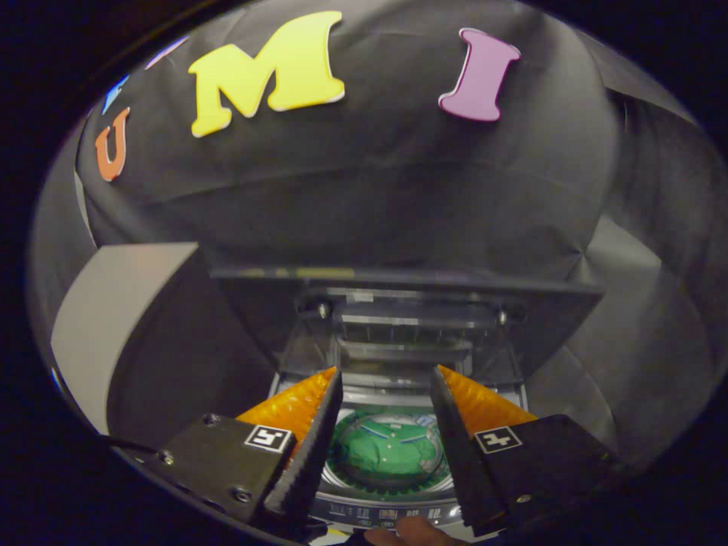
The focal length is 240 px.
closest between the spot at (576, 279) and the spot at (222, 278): the spot at (222, 278)
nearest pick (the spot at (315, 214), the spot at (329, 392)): the spot at (329, 392)
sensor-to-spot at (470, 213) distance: 19.4 inches
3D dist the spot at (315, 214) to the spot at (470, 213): 13.7 inches
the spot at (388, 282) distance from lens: 6.3 inches
